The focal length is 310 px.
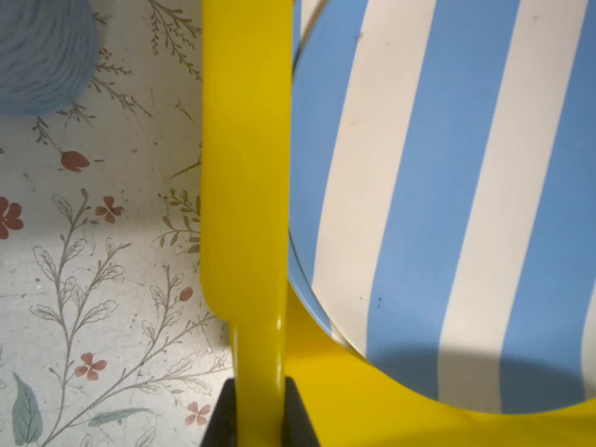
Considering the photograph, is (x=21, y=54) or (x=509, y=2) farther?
(x=509, y=2)

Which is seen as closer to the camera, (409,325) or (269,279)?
(269,279)

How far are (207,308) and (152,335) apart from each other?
31 mm

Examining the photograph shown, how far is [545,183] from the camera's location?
6.26 inches

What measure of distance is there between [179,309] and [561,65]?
0.686 ft

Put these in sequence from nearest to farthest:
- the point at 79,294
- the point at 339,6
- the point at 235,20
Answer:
the point at 235,20
the point at 339,6
the point at 79,294

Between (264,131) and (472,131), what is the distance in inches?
4.49

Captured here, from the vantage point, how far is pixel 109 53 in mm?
136

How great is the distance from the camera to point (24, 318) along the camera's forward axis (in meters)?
0.135

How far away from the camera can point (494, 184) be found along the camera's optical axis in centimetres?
15.1

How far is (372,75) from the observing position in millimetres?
130

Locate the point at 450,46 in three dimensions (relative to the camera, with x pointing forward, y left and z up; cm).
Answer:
(13.8, -6.2, 6.9)

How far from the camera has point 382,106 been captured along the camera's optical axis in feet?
0.434

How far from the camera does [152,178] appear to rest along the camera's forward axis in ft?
0.488

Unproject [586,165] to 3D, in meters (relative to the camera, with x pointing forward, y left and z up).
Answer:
(0.164, -0.132, 0.025)

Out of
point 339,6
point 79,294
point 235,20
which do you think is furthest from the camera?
point 79,294

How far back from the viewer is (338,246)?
5.22 inches

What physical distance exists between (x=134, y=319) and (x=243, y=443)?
0.352 feet

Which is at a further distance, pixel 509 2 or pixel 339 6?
pixel 509 2

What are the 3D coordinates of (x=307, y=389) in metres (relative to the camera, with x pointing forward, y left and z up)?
(0.140, -0.003, -0.068)

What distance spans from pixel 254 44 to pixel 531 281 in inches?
6.42

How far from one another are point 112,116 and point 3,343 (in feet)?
0.374

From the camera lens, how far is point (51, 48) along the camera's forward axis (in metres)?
0.088
